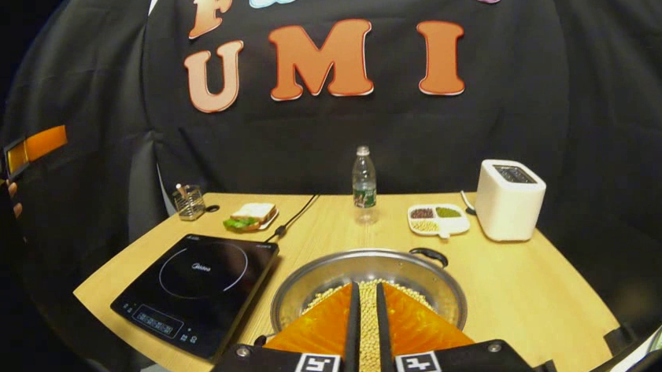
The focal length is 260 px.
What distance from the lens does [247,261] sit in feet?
1.477

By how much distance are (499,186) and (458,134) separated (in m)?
0.398

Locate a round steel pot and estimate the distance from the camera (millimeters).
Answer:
(438,285), 323 millimeters

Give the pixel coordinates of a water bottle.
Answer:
(364,178)

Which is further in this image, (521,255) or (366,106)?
(366,106)

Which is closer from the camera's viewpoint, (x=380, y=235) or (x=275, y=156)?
(x=380, y=235)

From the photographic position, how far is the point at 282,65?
2.641ft

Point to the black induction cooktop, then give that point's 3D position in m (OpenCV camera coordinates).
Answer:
(197, 285), at (-0.247, 0.201, 0.376)

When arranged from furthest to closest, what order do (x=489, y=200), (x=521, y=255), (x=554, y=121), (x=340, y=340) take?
1. (x=554, y=121)
2. (x=489, y=200)
3. (x=521, y=255)
4. (x=340, y=340)

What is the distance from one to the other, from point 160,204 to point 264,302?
0.881 meters

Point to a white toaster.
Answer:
(508, 199)

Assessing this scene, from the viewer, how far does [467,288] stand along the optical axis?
0.369m

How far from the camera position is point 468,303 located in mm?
333

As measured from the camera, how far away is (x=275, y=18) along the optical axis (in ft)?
2.416

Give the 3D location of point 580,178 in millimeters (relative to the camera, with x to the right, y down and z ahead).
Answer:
(931, -17, 600)

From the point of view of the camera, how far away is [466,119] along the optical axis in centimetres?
76.5

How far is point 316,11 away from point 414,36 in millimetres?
370

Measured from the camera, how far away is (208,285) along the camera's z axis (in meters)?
0.378

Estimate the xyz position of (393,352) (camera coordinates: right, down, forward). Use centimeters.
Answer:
(2.1, 7.4, 7.6)

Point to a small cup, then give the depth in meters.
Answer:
(190, 201), 0.707 meters

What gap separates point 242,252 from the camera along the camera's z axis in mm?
480

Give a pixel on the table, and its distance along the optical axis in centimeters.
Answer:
[536,296], 29.5 centimeters

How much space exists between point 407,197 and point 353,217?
8.07 inches
